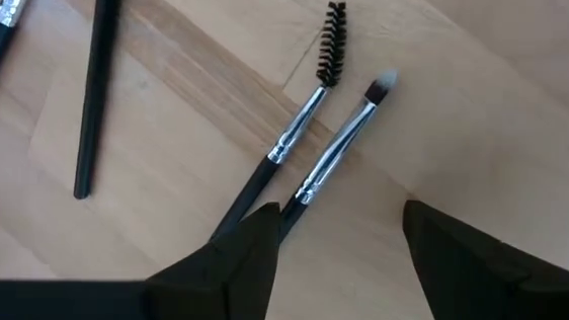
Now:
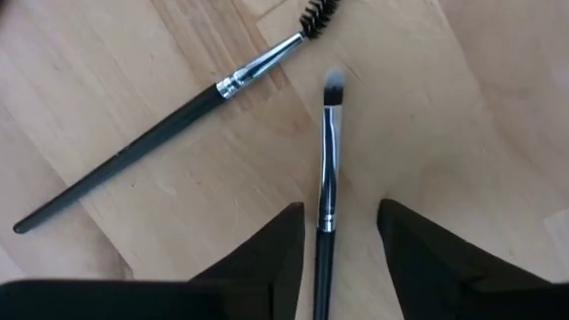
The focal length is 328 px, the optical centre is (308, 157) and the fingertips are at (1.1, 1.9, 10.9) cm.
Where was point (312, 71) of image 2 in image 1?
[344, 113]
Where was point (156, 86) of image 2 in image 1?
[222, 175]
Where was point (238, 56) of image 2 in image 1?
[277, 124]
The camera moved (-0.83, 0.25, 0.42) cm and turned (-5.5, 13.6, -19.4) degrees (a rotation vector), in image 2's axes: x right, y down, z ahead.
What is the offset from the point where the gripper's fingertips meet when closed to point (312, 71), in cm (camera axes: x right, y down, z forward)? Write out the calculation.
Same point in image 1: (344, 113)
Lens distortion: small
Corrected for the turn = (344, 113) rotated by (5.5, -13.6, 19.4) degrees = (285, 83)
Shift in x = 285 − 312 = -27 px
Pixels from centre = 285 − 308 = -23 px
Depth = (focal length × move right − pixels from centre × move ahead) ÷ shift = (328 × (-0.83) − (-23) × 0.42) ÷ (-27) = (-272.24 − (-9.66)) ÷ (-27) = -262.58 ÷ (-27) = 9.7 cm
Right of the camera = (x − centre x) × depth ÷ focal length = (312 − 308) × 9.7 ÷ 328 = 0.1 cm
Down from the camera = (y − centre y) × depth ÷ focal length = (71 − 157) × 9.7 ÷ 328 = -2.5 cm
From the fingertips = (right, down, depth) − fingertips = (0.1, -2.5, 9.7) − (1.1, 1.9, 10.9) = (-1.0, -4.4, -1.2) cm
Would closing now pinch that exact spot? no
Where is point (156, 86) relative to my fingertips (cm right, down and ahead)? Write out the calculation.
Same point in image 1: (222, 175)
Lens distortion: small
Corrected for the turn = (222, 175) rotated by (5.5, -13.6, 19.4) degrees = (137, 97)
Shift in x = 137 − 156 = -19 px
Pixels from centre = 137 − 308 = -171 px
Depth = (focal length × move right − pixels from centre × move ahead) ÷ shift = (328 × (-0.83) − (-171) × 0.42) ÷ (-19) = (-272.24 − (-71.82)) ÷ (-19) = -200.42 ÷ (-19) = 10.5 cm
Right of the camera = (x − centre x) × depth ÷ focal length = (156 − 308) × 10.5 ÷ 328 = -4.9 cm
Down from the camera = (y − centre y) × depth ÷ focal length = (86 − 157) × 10.5 ÷ 328 = -2.3 cm
From the fingertips = (right, down, depth) − fingertips = (-4.9, -2.3, 10.5) − (1.1, 1.9, 10.9) = (-6.0, -4.2, -0.4) cm
Would closing now pinch that exact spot? no
